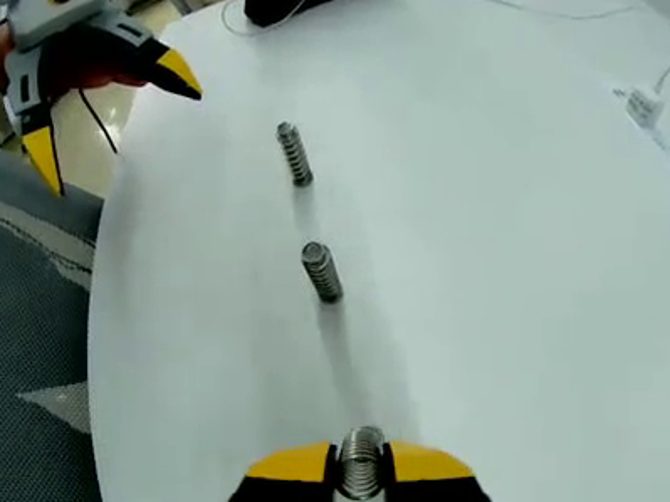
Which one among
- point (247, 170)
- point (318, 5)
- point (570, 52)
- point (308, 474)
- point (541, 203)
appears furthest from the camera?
point (318, 5)

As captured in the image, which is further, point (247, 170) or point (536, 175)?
point (247, 170)

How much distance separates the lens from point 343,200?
262 millimetres

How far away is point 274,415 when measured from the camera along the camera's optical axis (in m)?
0.20

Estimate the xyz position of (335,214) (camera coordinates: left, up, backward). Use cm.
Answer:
(0.0, 2.7, -25.7)

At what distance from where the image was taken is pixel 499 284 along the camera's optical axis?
214 mm

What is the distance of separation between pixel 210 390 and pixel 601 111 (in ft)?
1.46

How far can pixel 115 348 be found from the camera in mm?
234

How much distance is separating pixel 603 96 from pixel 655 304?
0.831 ft

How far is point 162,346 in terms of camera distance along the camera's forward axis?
22.9 centimetres

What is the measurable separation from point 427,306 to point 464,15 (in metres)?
0.42

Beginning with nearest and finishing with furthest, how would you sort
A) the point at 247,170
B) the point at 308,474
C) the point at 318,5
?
the point at 308,474, the point at 247,170, the point at 318,5

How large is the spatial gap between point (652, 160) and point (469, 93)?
0.21 m

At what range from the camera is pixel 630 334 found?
0.18 meters

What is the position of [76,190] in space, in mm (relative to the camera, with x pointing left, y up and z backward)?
(272, 69, -295)

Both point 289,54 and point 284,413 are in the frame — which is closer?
point 284,413

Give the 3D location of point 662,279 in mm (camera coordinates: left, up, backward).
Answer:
(-259, -17, -190)

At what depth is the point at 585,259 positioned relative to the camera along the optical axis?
211 millimetres

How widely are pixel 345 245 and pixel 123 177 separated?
0.26 meters

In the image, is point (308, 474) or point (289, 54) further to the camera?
point (289, 54)

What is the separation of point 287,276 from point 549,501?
22.9cm

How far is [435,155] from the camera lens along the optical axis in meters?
0.27

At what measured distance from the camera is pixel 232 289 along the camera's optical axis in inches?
9.49
